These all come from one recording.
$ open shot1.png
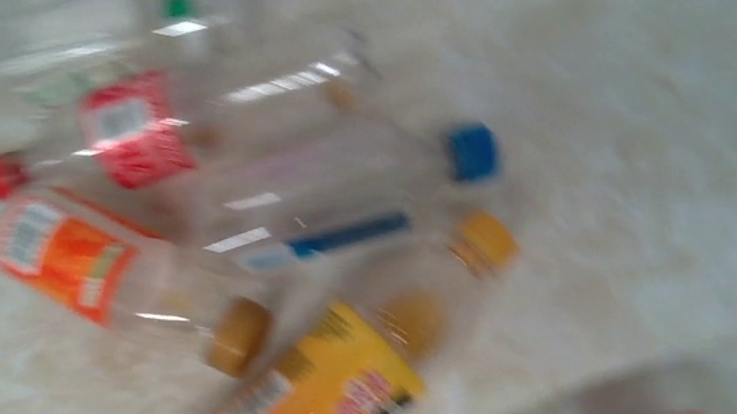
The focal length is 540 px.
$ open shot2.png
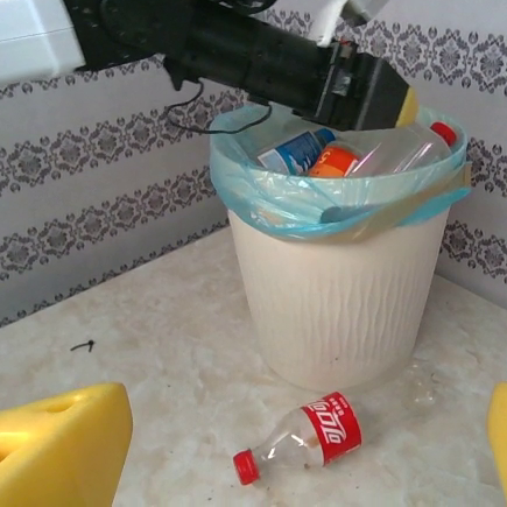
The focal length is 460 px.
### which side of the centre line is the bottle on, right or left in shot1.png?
Left

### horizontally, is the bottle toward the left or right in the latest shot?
Right

